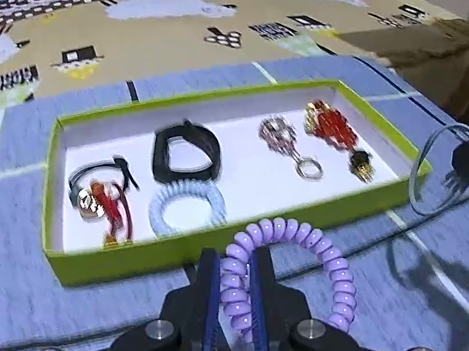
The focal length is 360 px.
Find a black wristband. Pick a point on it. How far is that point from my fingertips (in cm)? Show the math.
Where the fingertips would meet: at (232, 259), depth ~ 13.1 cm
Black wristband: at (203, 138), depth ~ 30.0 cm
Ahead = object depth - fingertip depth = 30.0 - 13.1 = 16.9 cm
Right of the fingertips ~ -2.4 cm
Down from the fingertips ~ -5.6 cm
Straight-line distance = sqrt(ahead**2 + right**2 + down**2) = sqrt(16.9**2 + (-2.4)**2 + (-5.6)**2) = 18.0 cm
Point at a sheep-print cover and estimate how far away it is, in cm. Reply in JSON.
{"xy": [108, 29], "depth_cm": 76.7}
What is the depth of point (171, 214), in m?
0.25
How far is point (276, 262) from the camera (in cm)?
22.1
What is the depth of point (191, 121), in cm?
33.1
